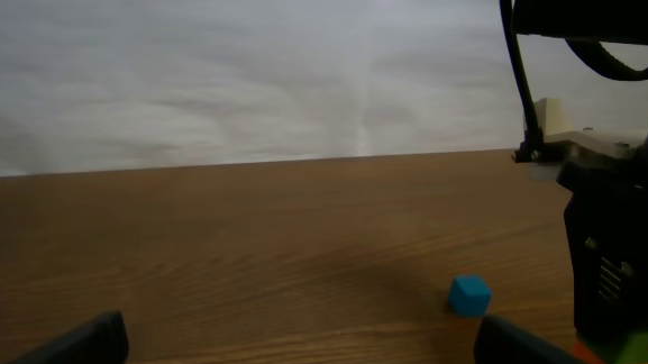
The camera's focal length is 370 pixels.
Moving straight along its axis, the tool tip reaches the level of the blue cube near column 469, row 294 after 0.203 m.
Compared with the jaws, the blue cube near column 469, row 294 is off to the right.
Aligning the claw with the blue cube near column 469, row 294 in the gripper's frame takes 0.149 m to the right and 0.153 m down.
